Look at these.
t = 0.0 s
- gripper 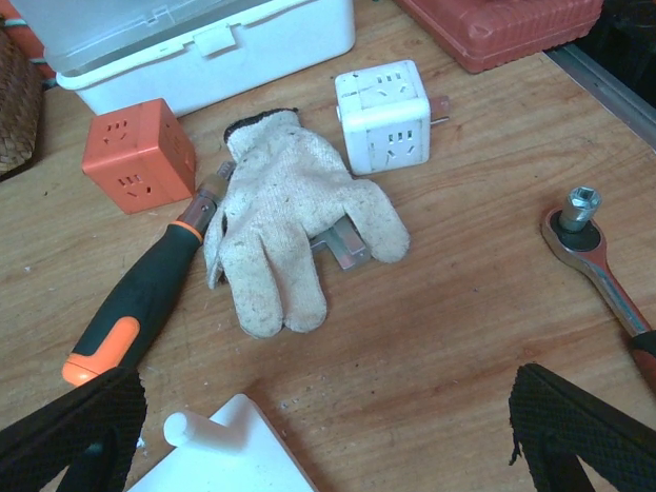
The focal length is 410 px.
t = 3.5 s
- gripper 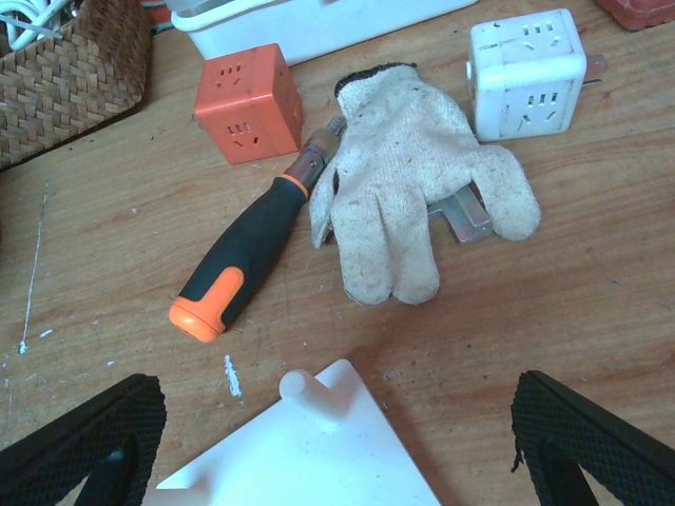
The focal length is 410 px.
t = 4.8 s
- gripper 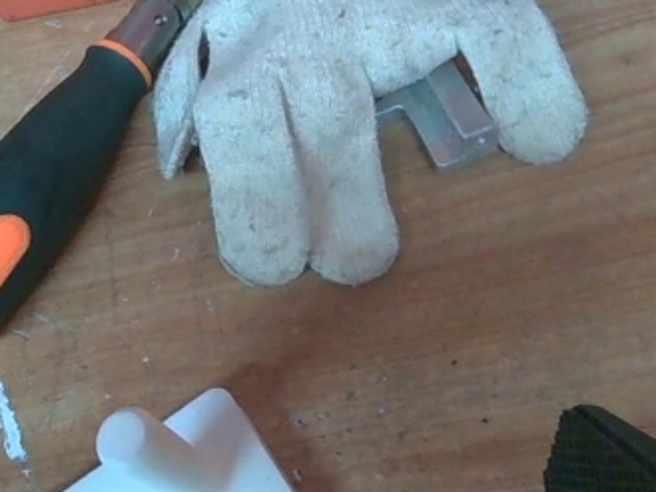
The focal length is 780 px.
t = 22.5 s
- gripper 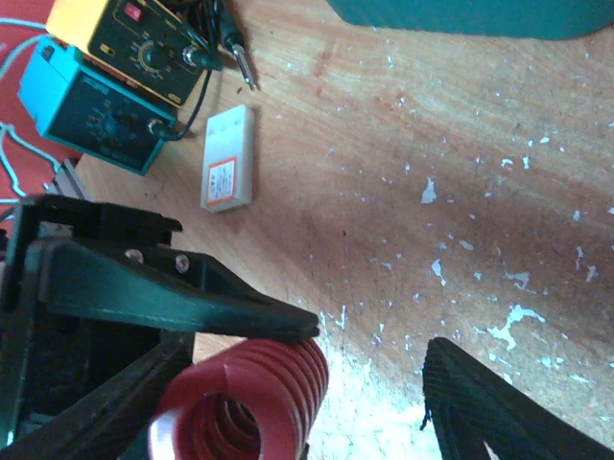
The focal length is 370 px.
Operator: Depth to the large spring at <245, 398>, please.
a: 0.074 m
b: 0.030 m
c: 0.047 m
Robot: a
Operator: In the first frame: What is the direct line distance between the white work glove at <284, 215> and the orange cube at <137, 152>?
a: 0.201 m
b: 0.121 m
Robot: b
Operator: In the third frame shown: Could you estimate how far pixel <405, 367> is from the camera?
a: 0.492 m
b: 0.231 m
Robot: b
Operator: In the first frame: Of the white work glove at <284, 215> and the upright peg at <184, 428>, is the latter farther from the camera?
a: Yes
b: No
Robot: b
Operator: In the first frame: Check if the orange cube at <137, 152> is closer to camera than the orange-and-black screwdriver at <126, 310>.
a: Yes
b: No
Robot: b
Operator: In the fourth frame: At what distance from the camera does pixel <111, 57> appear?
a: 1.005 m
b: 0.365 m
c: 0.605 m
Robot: b
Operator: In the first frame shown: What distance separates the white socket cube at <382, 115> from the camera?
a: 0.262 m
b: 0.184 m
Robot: a
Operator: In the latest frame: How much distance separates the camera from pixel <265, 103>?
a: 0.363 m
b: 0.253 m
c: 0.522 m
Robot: a
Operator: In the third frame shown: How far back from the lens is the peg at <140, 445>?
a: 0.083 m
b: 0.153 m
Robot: b
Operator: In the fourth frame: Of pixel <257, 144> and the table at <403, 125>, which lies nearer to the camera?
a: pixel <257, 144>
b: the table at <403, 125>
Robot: b
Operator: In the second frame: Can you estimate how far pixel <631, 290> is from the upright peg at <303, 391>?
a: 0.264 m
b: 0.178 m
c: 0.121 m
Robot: b
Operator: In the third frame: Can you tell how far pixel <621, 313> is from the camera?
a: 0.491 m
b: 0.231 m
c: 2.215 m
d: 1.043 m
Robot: b
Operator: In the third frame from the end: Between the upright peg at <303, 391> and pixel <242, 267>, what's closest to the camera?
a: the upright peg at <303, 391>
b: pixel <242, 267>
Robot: a
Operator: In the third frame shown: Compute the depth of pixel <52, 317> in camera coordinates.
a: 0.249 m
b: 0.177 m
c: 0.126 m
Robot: a
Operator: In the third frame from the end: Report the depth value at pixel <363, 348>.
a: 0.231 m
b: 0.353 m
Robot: a
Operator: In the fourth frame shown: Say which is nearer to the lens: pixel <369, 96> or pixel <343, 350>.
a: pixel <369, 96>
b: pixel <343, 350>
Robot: b
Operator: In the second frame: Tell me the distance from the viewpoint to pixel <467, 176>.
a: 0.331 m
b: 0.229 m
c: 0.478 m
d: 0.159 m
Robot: b
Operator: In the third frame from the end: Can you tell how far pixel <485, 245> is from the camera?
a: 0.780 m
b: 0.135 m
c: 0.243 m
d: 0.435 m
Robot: c
